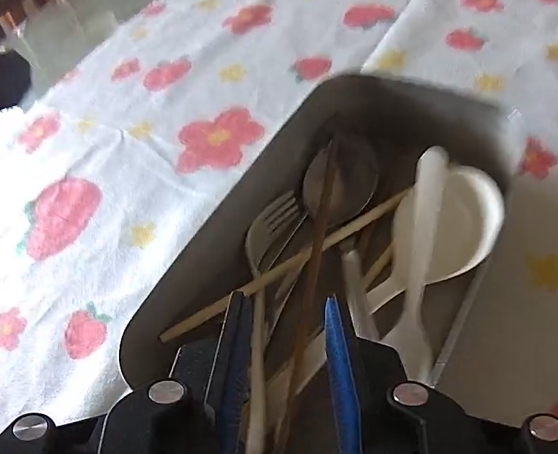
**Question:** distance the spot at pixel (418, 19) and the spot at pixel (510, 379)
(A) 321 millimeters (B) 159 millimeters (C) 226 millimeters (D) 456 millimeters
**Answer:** A

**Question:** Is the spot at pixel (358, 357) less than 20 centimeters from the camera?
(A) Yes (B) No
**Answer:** A

